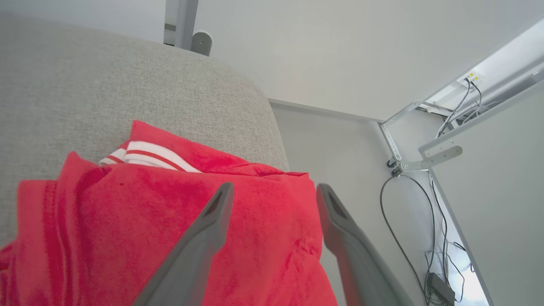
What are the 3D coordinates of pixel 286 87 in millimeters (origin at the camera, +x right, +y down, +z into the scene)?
(53, -225, 730)

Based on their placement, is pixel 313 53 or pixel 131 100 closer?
pixel 131 100

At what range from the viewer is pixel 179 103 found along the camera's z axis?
0.24 metres

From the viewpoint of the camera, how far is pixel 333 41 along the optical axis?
0.61 metres

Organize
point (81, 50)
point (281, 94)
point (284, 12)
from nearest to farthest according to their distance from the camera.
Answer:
point (81, 50) < point (284, 12) < point (281, 94)

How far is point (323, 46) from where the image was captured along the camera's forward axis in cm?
61.5

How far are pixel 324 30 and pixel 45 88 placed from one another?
594mm

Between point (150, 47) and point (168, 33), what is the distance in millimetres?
254

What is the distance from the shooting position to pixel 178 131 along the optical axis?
21.8cm

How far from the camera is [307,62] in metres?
0.65

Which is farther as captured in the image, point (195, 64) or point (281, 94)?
point (281, 94)

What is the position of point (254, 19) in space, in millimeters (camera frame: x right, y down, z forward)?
(-40, -323, 504)

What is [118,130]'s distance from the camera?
0.613ft

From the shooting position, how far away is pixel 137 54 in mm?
239

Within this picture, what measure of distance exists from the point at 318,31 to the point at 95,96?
21.82 inches

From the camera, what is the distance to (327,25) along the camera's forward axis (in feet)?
1.84

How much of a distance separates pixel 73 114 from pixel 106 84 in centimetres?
4.5

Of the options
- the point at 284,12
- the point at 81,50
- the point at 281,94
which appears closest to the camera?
the point at 81,50

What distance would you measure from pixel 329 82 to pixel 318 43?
0.558 ft

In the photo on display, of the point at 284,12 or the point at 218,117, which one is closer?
the point at 218,117

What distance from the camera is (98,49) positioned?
0.22 metres

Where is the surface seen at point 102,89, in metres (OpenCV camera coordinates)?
(-0.162, -0.061, 0.197)

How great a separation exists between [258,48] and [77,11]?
380 mm
